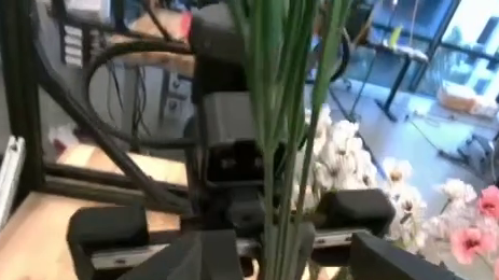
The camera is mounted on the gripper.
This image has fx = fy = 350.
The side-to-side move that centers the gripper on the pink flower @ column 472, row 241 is 17.4 cm to the right.
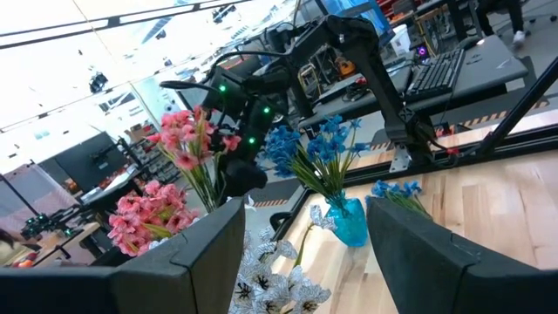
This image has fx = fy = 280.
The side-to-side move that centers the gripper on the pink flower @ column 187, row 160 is 14.8 cm to the left.
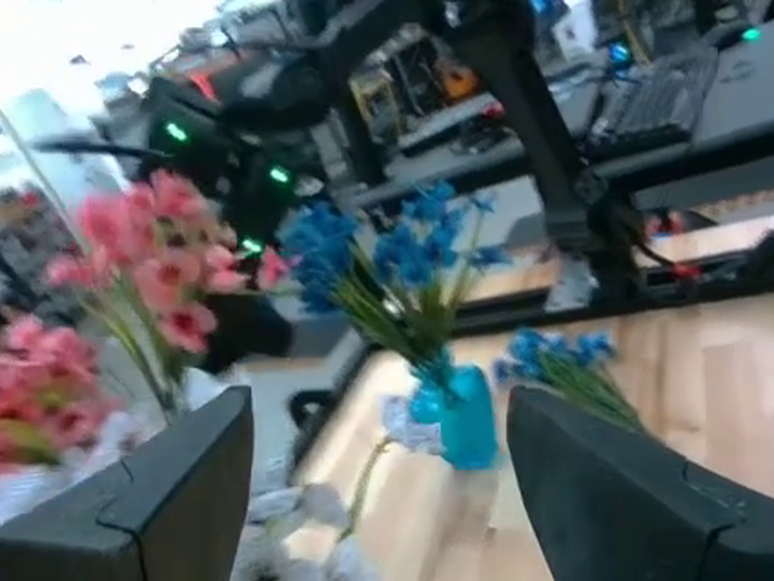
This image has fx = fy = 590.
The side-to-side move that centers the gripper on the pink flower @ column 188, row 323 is 10.8 cm to the left.
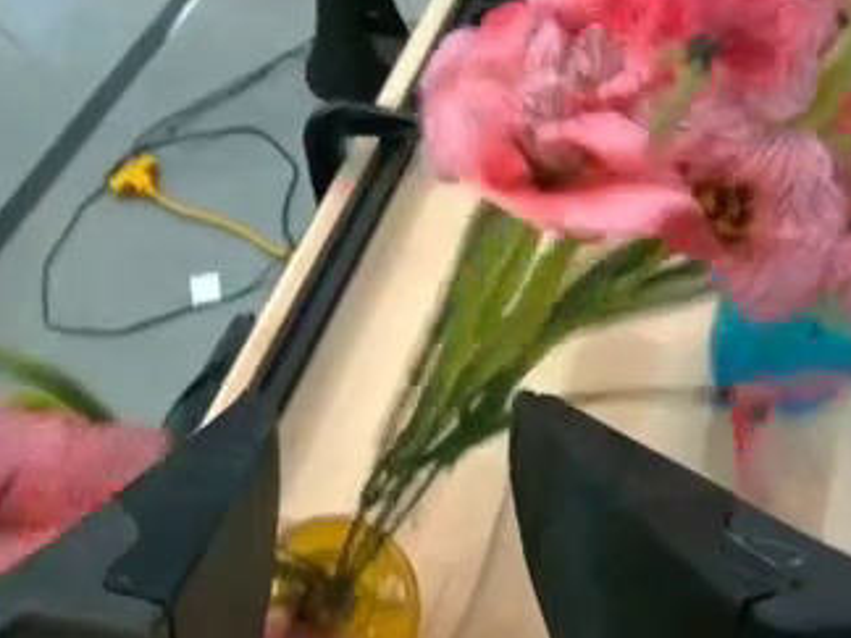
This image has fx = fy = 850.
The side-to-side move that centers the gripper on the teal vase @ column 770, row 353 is 19.3 cm to the right.
